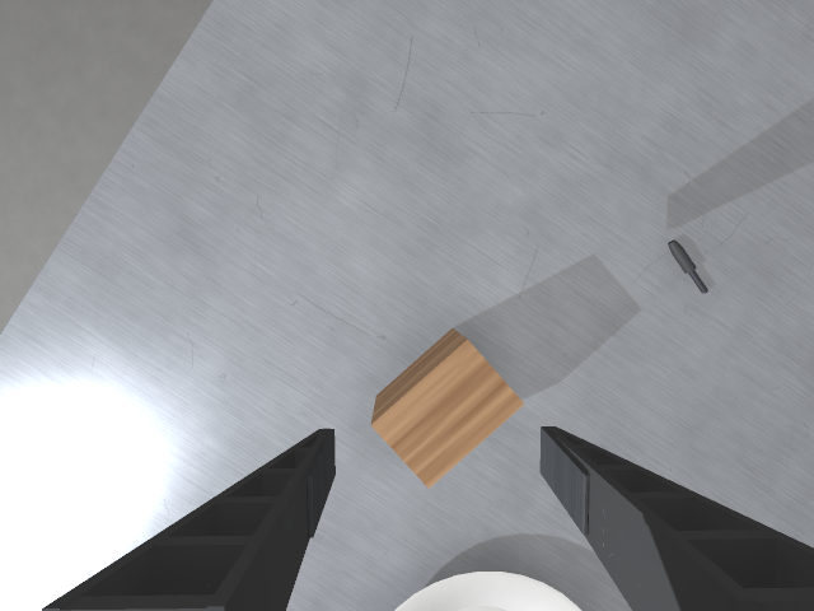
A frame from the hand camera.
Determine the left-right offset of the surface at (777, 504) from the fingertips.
Right: 9.6 inches
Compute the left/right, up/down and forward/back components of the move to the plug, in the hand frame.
Right: 6.7 inches; up: 2.8 inches; forward: 4.8 inches
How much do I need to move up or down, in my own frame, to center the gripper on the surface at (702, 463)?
Down: 2.5 inches
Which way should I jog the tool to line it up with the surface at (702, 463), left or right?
Right
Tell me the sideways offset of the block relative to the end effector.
Right: 0.3 inches
